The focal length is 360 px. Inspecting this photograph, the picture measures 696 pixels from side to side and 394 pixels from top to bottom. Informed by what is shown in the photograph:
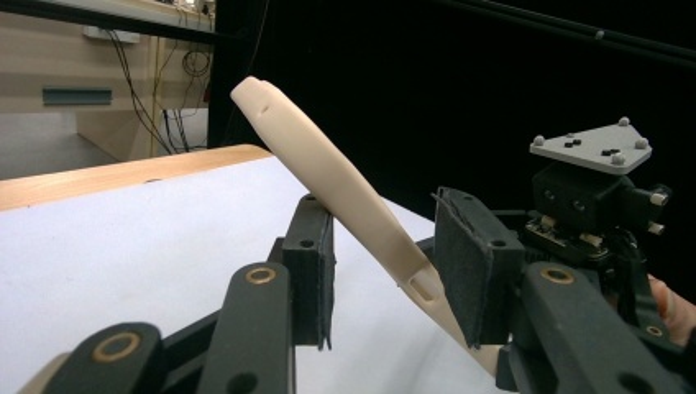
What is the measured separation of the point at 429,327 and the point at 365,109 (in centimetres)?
115.8

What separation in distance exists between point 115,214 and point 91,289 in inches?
4.36

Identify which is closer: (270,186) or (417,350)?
(417,350)

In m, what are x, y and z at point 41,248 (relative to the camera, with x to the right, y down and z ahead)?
(-0.257, 0.043, 0.295)

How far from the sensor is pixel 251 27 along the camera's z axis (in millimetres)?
1354

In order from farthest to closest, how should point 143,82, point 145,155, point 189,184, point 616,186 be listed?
1. point 145,155
2. point 143,82
3. point 189,184
4. point 616,186

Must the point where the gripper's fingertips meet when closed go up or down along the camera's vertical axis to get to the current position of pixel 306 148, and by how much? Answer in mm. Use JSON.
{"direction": "up", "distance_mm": 20}

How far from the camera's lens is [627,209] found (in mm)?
189

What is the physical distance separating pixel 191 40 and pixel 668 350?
137.4 centimetres

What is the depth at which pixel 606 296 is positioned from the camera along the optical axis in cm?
18.6

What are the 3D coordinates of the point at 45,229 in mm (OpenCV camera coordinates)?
(-272, 29, 316)

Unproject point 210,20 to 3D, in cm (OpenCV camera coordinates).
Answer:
(-61.5, -78.4, 157.3)

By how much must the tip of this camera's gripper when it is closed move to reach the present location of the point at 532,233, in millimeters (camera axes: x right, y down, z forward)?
(107, 16, 111)

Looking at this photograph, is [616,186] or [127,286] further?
[127,286]

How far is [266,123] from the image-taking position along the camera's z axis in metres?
0.092

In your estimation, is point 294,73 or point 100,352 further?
point 294,73

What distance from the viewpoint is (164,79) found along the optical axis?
4.987 ft

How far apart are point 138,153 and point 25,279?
1.580m

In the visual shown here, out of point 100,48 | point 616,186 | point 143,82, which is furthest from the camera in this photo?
point 143,82

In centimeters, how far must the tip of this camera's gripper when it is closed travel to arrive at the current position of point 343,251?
31.3

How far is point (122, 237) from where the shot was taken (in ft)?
1.101

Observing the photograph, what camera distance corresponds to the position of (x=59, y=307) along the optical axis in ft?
0.830

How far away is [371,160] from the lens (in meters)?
1.440

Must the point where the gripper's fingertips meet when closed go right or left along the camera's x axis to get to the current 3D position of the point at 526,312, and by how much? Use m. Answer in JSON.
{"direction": "right", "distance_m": 0.024}

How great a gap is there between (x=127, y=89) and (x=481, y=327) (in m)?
1.673

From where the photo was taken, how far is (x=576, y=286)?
63 mm

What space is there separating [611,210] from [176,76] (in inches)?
67.66
